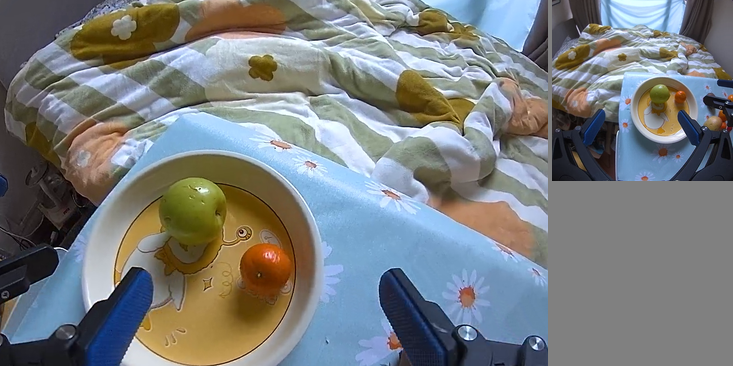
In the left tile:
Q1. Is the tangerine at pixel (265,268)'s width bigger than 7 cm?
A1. No.

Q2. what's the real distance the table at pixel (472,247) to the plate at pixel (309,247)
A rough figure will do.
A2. 17 cm.

